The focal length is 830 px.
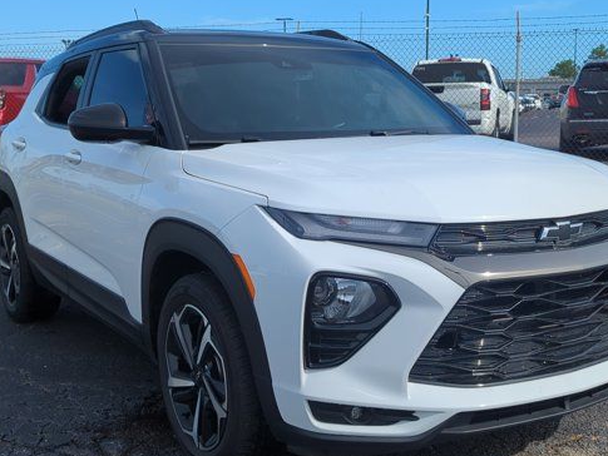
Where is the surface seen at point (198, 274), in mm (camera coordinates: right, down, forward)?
(-403, 180, 3205)

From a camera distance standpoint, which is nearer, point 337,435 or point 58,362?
point 337,435

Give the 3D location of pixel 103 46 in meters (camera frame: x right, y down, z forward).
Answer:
(-1.07, -0.97, 4.51)

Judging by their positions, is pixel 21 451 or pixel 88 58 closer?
pixel 21 451

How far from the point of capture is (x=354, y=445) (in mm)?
2701

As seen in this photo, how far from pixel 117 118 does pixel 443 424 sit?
191 centimetres

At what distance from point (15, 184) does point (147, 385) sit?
177 cm

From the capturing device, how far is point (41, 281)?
5119mm

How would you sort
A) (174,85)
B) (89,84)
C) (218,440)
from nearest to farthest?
(218,440), (174,85), (89,84)

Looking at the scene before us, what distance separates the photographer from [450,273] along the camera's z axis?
2.61m

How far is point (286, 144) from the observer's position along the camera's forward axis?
11.8 ft

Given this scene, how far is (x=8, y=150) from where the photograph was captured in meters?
5.58

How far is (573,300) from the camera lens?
2.82 metres

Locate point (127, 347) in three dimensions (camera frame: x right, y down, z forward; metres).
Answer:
(-1.07, 0.73, 5.09)

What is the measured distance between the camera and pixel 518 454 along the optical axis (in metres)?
3.39

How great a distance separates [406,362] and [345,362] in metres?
0.20

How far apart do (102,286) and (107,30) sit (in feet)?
4.97

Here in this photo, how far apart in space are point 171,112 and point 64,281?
1.47m

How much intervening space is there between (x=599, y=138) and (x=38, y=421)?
11.7m

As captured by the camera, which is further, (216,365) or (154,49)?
(154,49)

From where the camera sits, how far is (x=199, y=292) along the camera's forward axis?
10.2 ft

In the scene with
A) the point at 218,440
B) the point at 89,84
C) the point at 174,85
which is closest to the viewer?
the point at 218,440

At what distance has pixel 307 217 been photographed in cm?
274
